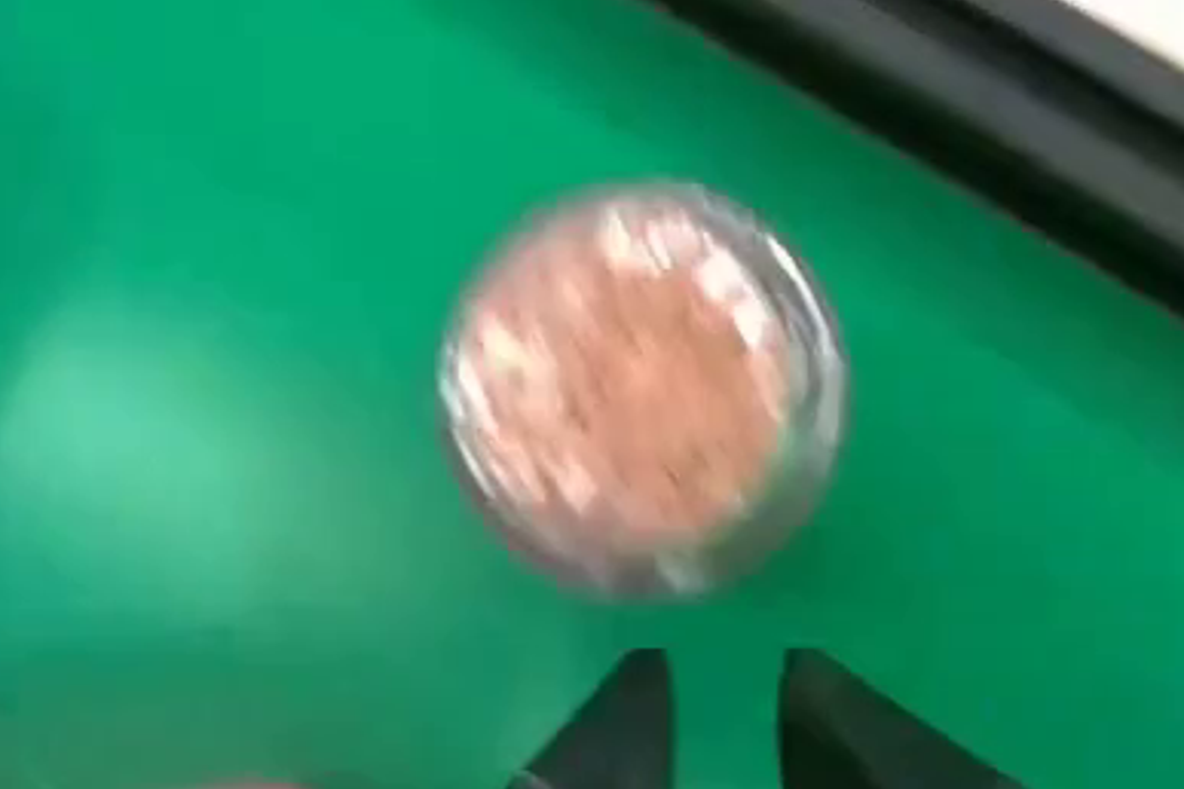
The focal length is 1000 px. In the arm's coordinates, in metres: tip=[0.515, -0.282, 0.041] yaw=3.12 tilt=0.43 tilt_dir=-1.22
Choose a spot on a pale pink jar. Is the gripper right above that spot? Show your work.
Pale pink jar: at (640, 386)
Spot straight below the gripper: (762, 673)
Offset right in the picture: about -0.006 m
Offset up in the picture: about 0.028 m
Picture right, in the arm's axes = (cos(yaw), sin(yaw)) = (cos(3.12), sin(3.12)) = (-1.000, 0.022)
Picture up, in the arm's axes = (-sin(yaw), cos(yaw)) = (-0.022, -1.000)
Move = offset right * picture right + offset up * picture up = -0.006 * (-1.000, 0.022) + 0.028 * (-0.022, -1.000) = (0.005, -0.028) m
New position = tip + move = (0.515, -0.282) + (0.005, -0.028) = (0.520, -0.310) m
Length of the move = sqrt(0.005^2 + (-0.028)^2) = 0.028 m
Lined up (within 0.02 m)? 0.028 >= 0.02, so no
